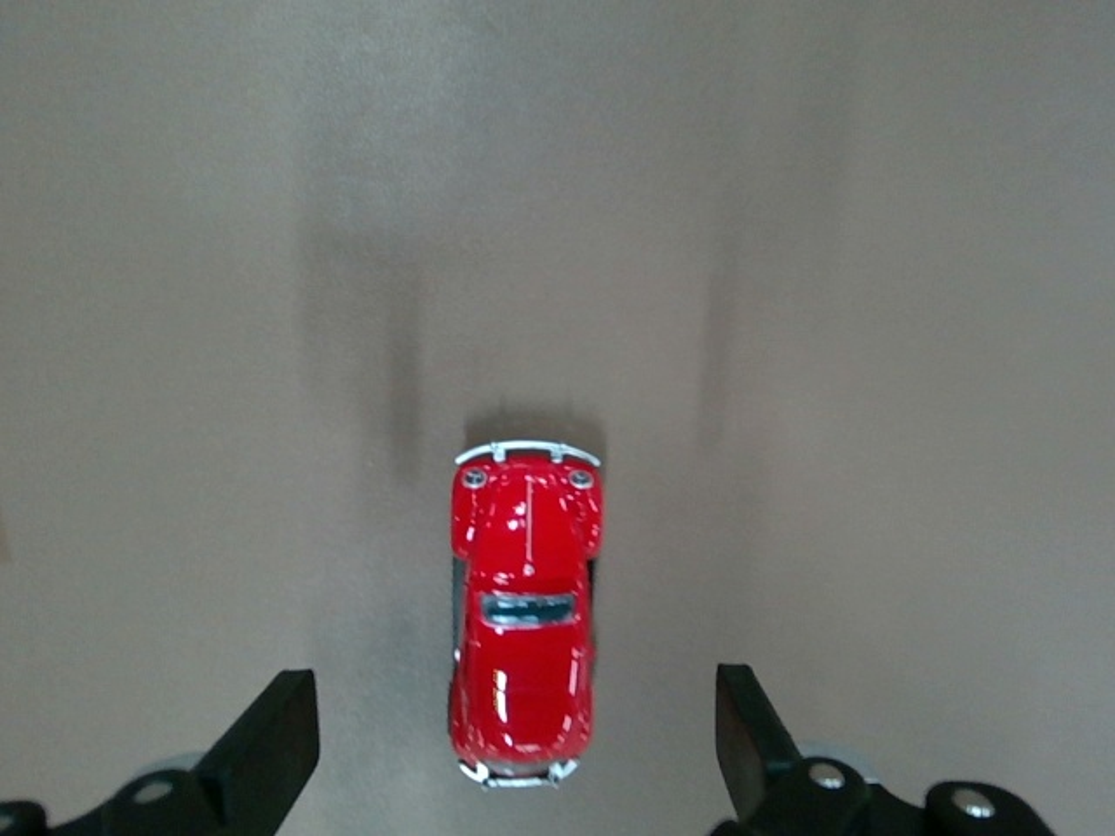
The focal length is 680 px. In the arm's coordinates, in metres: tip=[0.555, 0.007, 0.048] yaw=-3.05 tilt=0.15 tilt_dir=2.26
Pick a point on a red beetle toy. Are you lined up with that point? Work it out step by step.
Red beetle toy: at (523, 610)
Spot straight below the gripper: (517, 621)
Offset right in the image ~ 0.001 m
Offset up in the image ~ 0.003 m
Image right, in the arm's axes = (cos(yaw), sin(yaw)) = (cos(-3.05), sin(-3.05)) = (-0.996, -0.091)
Image up, in the arm's axes = (-sin(yaw), cos(yaw)) = (0.091, -0.996)
Move = offset right * image right + offset up * image up = 0.001 * (-0.996, -0.091) + 0.003 * (0.091, -0.996) = (-0.001, -0.003) m
New position = tip + move = (0.555, 0.007) + (-0.001, -0.003) = (0.554, 0.004) m
Length of the move = sqrt((-0.001)**2 + (-0.003)**2) = 0.003 m
Lined up (within 0.02 m)? 0.003 < 0.02, so yes
